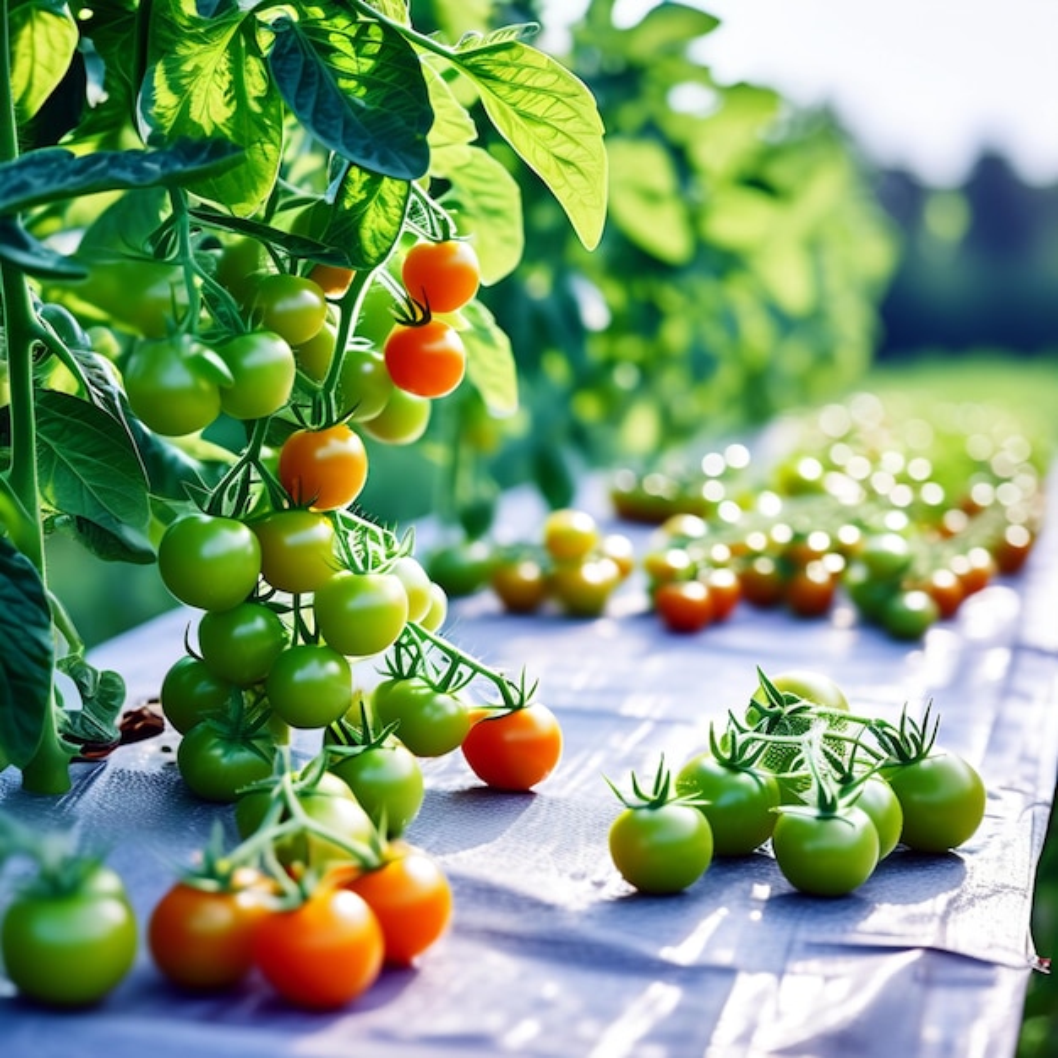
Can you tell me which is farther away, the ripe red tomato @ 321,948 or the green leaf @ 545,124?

the green leaf

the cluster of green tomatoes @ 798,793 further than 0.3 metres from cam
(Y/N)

Y

